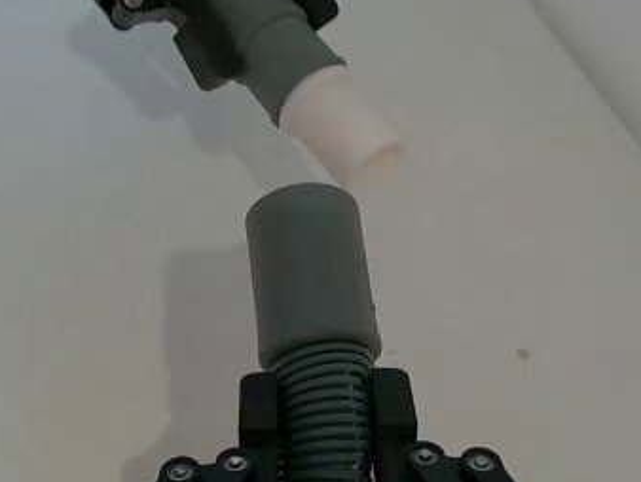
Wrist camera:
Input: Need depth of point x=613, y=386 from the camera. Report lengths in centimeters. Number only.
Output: 39.3
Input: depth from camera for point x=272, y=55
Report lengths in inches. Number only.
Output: 8.0
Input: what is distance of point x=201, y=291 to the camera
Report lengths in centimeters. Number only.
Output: 34.2
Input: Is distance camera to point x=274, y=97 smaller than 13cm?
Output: No.
